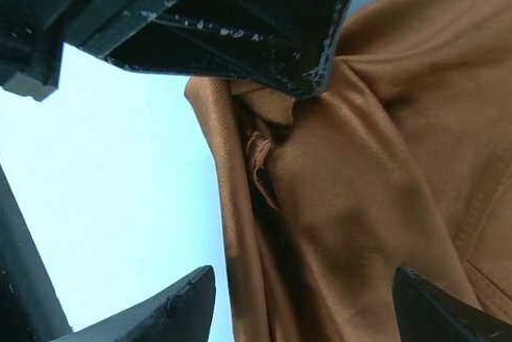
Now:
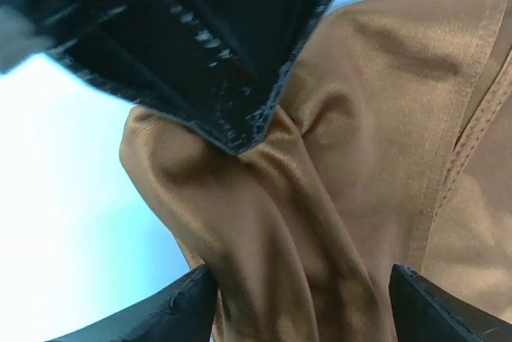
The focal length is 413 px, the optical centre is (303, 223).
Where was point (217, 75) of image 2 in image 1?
moved
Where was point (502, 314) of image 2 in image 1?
out of view
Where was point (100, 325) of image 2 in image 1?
on the gripper
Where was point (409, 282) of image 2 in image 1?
on the gripper
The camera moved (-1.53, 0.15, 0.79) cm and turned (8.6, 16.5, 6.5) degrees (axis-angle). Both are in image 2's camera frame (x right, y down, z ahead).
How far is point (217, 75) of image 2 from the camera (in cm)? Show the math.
Same point in image 1: it moved, so can't triangulate
Depth by eye ≈ 10.8 cm
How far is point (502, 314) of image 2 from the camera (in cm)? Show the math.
Same point in image 1: out of view, so can't triangulate
Depth by eye ≈ 19.9 cm
